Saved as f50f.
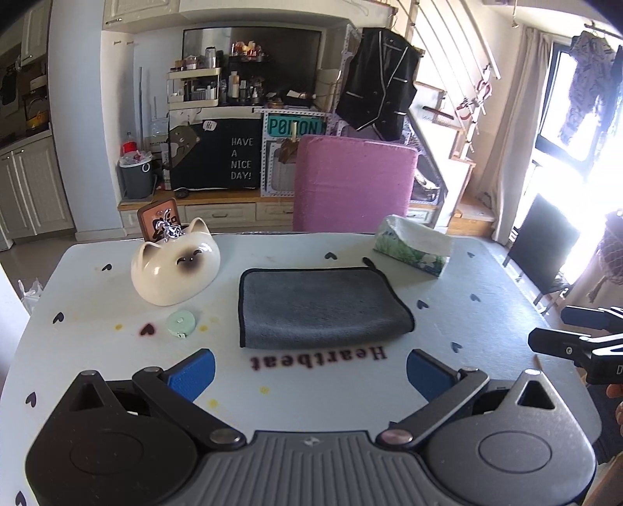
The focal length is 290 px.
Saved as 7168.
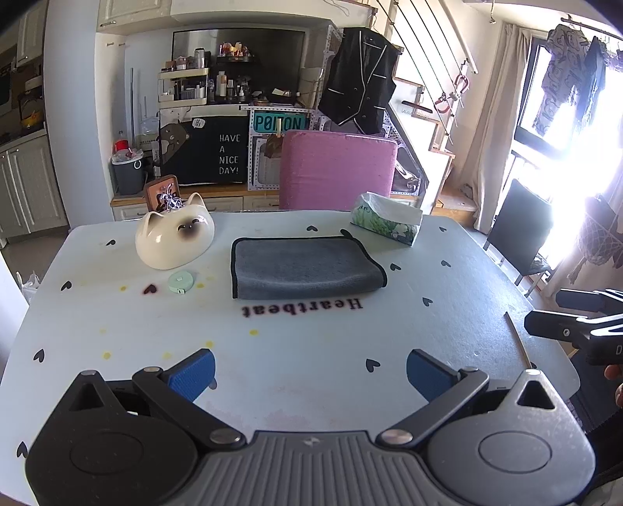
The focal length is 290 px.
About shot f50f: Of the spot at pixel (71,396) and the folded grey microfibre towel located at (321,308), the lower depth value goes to the spot at pixel (71,396).
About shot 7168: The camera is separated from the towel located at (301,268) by 1.9 feet.
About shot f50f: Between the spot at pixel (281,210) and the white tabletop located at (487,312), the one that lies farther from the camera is the spot at pixel (281,210).
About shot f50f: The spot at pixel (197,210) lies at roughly 5.9 feet from the camera.
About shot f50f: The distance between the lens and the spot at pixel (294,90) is 5.6 feet.
